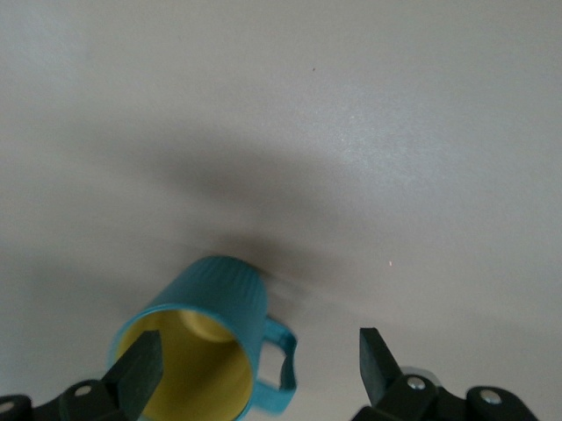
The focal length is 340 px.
[request] Calling sorted(objects, key=lambda o: o.y) on pixel coordinates with y pointing down, which is last, the cup located at (x=219, y=295) or the small handle located at (x=283, y=361)?
[reply] the small handle
[request] Ranked by vertical place in the image, with rank 1 nearest the top edge, which of the small handle located at (x=283, y=361) or the cup located at (x=219, y=295) has the lower-numbered rank?
[reply] the cup
